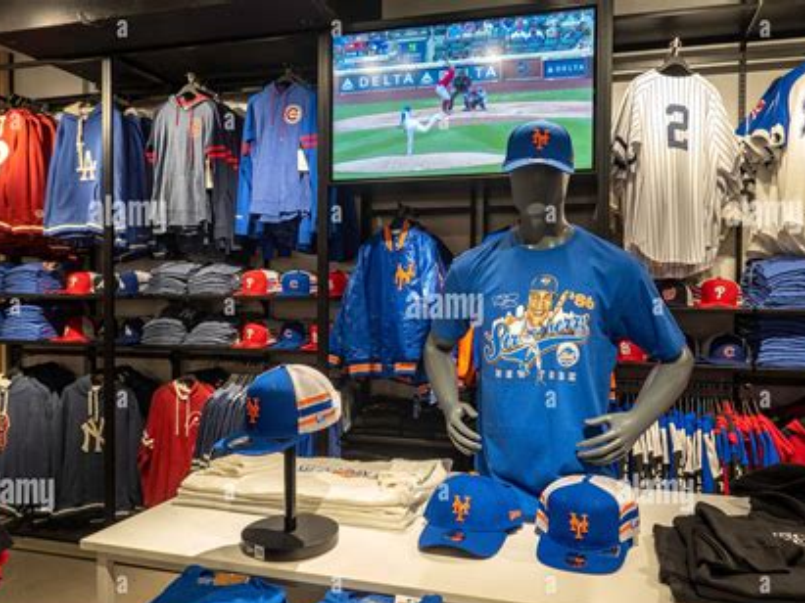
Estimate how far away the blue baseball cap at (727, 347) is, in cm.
270.5
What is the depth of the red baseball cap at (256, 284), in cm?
321.7
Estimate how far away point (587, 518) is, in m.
1.04
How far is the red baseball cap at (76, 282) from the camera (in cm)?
356.2
